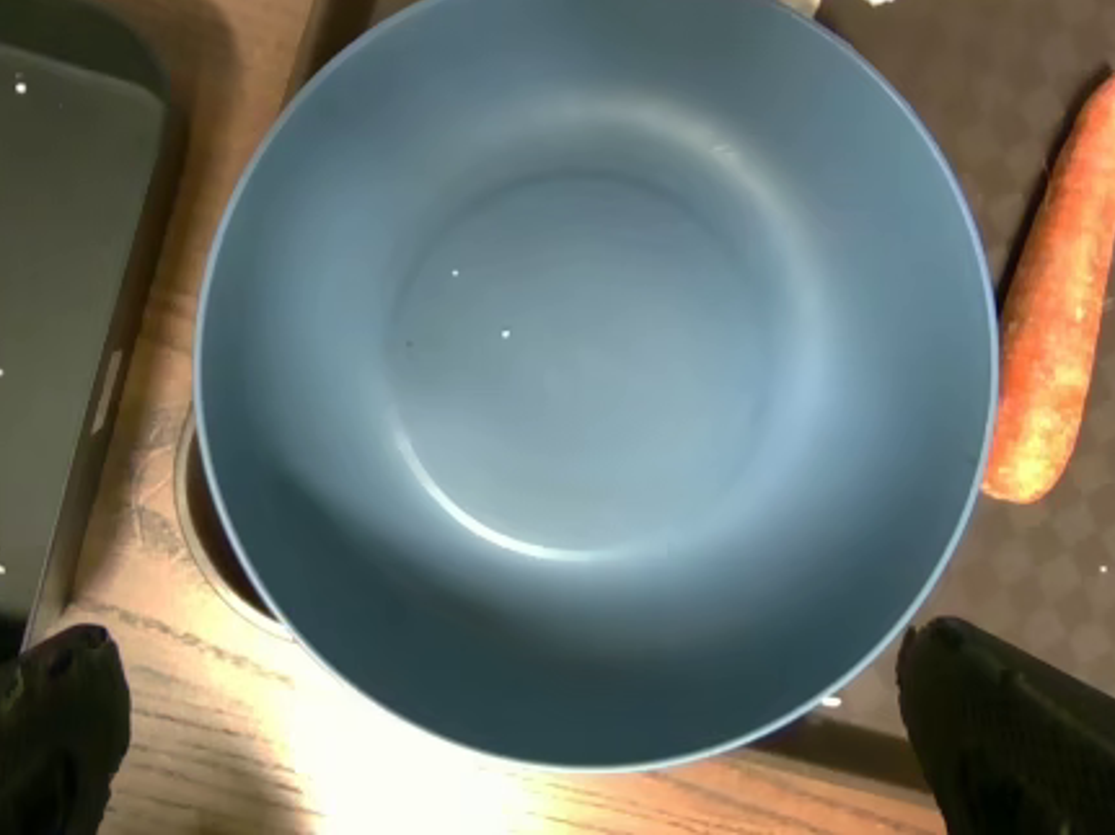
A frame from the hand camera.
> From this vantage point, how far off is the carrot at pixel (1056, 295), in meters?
Around 0.244 meters.
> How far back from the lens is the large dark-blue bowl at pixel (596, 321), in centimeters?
Around 25.2 centimeters.
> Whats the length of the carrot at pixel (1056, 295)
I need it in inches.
Around 5.0 inches.
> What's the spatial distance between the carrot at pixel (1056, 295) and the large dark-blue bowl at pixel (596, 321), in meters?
Around 0.135 meters.
